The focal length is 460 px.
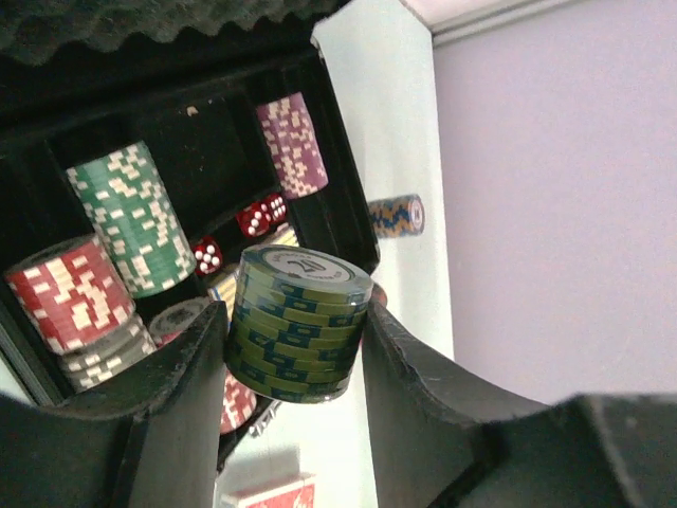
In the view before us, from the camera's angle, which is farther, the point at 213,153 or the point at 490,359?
the point at 490,359

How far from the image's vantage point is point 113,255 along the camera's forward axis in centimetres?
20.6

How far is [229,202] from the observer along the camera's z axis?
0.302m

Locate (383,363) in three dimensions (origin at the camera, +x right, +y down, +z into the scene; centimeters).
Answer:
(0.9, 2.2, 9.2)

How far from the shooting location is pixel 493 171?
0.734m

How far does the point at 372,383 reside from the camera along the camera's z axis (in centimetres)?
10.0

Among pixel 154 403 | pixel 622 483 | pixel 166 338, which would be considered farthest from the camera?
pixel 166 338

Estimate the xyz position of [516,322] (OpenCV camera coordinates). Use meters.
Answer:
(0.276, 0.106, 0.727)

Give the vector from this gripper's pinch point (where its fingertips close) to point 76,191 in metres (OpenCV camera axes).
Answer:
(-0.105, -0.047, 0.048)

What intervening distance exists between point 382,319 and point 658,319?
66.0cm

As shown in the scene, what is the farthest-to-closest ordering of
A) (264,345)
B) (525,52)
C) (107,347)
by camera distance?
(525,52) → (107,347) → (264,345)

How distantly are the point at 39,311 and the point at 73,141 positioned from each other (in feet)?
0.248

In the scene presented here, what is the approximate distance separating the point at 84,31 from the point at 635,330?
0.719 metres

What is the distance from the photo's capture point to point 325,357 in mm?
121

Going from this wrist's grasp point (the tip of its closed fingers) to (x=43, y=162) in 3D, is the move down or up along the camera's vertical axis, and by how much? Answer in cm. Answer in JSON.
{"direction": "up", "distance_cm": 5.7}

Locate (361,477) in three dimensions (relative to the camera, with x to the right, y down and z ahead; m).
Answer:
(0.022, 0.223, 0.454)

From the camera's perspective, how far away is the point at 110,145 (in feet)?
0.688

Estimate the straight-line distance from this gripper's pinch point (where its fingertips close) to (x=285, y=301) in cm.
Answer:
3.4

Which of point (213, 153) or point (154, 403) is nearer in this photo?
point (154, 403)

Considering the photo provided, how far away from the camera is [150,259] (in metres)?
0.209

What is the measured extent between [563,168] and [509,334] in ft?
0.862

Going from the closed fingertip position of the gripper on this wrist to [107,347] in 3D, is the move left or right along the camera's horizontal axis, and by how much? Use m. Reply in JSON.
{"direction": "left", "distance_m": 0.085}

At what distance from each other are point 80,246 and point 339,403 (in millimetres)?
305

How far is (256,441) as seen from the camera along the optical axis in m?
0.327

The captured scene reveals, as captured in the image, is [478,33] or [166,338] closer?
[166,338]

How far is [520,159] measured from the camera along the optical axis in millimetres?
712

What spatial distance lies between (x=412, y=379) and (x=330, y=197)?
1.047 ft
